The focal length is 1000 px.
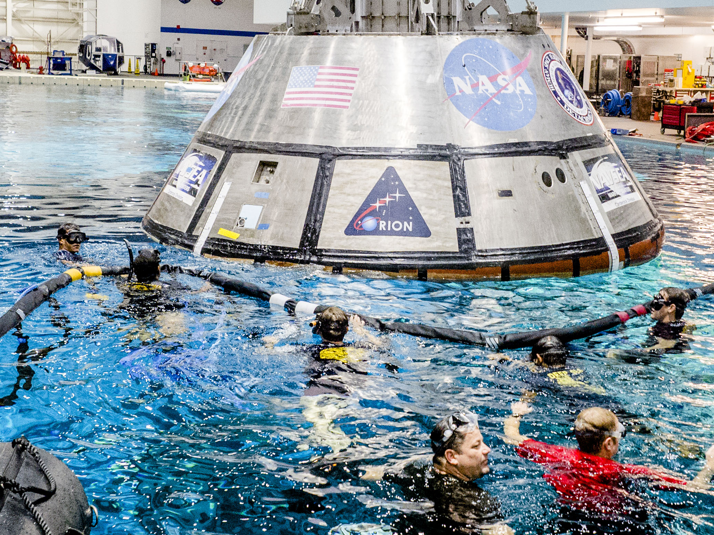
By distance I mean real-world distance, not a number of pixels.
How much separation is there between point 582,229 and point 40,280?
4924 mm

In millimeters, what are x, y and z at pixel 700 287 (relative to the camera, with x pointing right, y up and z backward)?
(3139, -177, -9197)

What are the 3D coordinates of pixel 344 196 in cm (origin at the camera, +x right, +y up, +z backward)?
(-11, 60, -843)

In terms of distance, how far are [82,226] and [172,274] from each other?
3.29m

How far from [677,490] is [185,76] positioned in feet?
153

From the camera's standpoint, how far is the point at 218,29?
50.9 meters

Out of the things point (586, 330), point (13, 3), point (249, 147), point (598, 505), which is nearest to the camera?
point (598, 505)

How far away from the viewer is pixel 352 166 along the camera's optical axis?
28.0ft

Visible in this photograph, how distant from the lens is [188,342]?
7.46 meters

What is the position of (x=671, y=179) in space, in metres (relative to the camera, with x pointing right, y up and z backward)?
(5.49, 1.53, -17.48)

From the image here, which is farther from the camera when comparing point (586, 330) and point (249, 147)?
point (249, 147)

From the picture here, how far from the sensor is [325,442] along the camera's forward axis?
5824mm

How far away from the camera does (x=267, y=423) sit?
6.08m

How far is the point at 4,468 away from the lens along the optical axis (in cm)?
365

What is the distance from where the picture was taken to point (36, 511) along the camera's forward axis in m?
3.56

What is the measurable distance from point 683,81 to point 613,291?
2162 cm

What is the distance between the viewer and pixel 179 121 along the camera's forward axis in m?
26.7

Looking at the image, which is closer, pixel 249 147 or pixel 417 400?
pixel 417 400

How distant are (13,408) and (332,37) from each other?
15.3 ft

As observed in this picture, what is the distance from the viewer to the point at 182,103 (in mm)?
33243

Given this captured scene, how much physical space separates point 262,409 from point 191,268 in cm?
281

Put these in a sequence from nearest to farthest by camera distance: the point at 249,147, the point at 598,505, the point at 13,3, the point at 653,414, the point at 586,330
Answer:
the point at 598,505
the point at 653,414
the point at 586,330
the point at 249,147
the point at 13,3

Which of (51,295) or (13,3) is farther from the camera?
(13,3)
